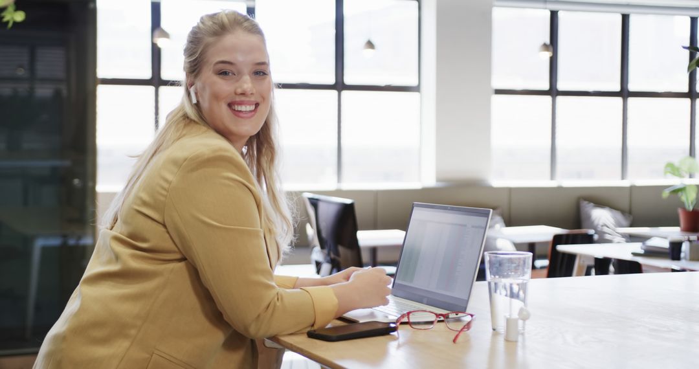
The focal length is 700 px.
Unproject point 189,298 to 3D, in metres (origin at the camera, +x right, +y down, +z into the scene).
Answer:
(-0.31, 0.22, 1.37)

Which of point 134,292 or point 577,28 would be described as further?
point 577,28

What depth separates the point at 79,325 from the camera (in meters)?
1.34

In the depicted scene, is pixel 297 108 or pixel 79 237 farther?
pixel 297 108

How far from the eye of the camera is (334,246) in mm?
2842

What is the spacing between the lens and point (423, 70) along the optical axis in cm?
688

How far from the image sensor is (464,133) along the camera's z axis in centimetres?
673

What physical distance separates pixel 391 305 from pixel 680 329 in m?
0.65

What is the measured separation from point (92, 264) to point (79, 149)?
212 cm

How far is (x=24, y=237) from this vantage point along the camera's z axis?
343 centimetres

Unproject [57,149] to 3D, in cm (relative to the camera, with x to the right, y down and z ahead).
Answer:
(-140, -17, 336)

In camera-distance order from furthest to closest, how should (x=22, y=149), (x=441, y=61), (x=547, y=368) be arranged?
(x=441, y=61) > (x=22, y=149) > (x=547, y=368)

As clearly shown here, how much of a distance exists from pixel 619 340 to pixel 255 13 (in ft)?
18.5

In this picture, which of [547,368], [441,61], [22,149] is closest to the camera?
[547,368]

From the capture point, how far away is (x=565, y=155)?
7555mm

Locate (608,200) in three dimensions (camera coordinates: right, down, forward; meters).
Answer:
(2.62, 0.16, 7.10)

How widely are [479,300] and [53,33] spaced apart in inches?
97.5

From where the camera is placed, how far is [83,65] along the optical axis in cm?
334

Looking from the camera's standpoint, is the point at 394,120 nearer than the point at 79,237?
No

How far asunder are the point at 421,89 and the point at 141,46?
267 cm

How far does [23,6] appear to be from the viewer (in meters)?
3.25

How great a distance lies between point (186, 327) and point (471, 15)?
5839mm

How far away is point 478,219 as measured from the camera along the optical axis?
63.1 inches
